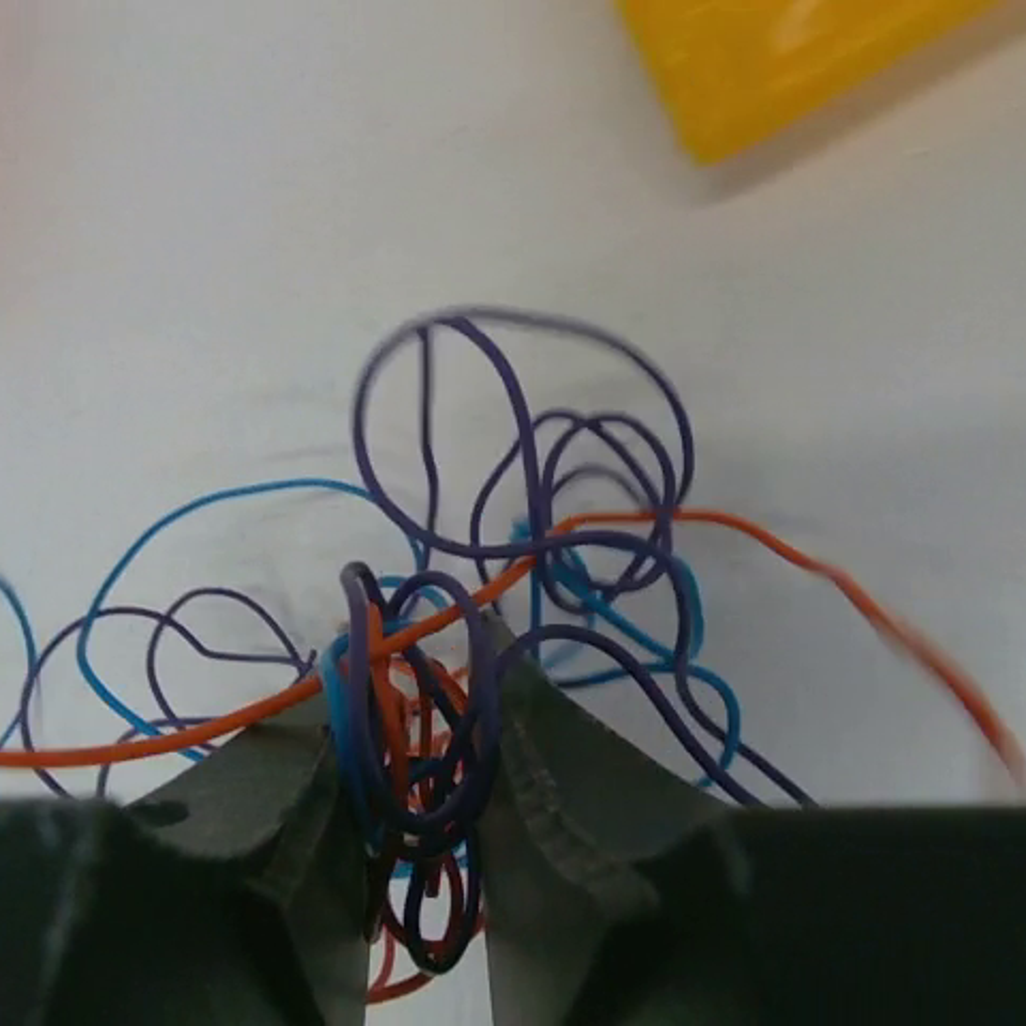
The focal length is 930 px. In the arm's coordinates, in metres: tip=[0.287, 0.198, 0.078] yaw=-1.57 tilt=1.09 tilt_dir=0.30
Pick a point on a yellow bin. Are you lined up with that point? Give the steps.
Yellow bin: at (751, 58)
Going straight down, the gripper lands at: (560, 623)
Error right in the image: about 0.051 m
Error up in the image: about 0.100 m
Image right, in the arm's axes = (cos(yaw), sin(yaw)) = (cos(-1.57), sin(-1.57)) = (0.001, -1.000)
Image up, in the arm's axes = (-sin(yaw), cos(yaw)) = (1.000, 0.001)
Move = error right * image right + error up * image up = 0.051 * (0.001, -1.000) + 0.100 * (1.000, 0.001) = (0.100, -0.051) m
Target = tip + move = (0.287, 0.198) + (0.100, -0.051) = (0.387, 0.147) m
Length of the move = sqrt(0.100^2 + (-0.051)^2) = 0.112 m
Lined up (within 0.02 m)? 0.112 >= 0.02, so no
